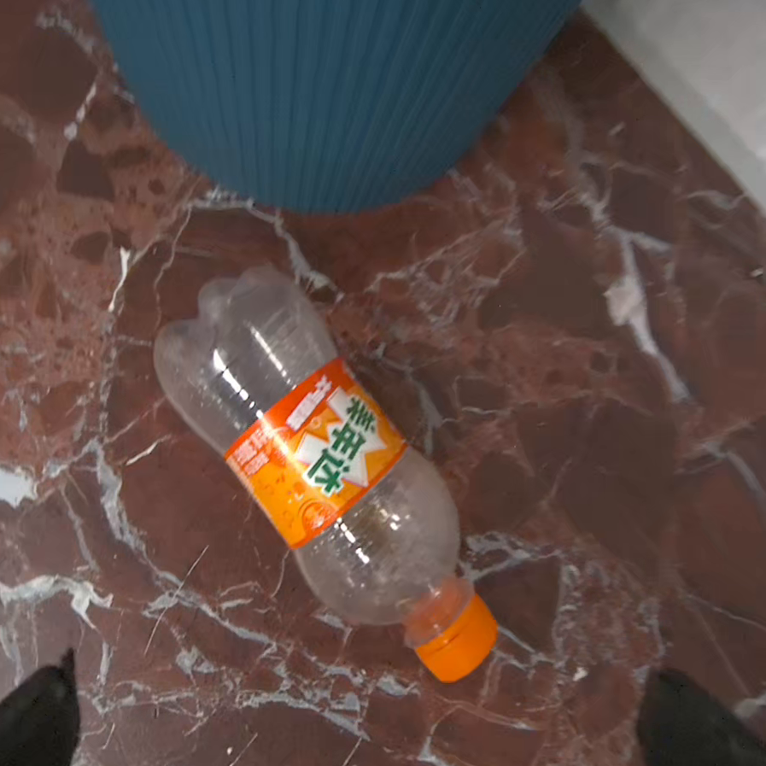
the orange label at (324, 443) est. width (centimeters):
5
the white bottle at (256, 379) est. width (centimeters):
5
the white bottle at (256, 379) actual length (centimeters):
16
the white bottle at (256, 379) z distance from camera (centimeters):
20
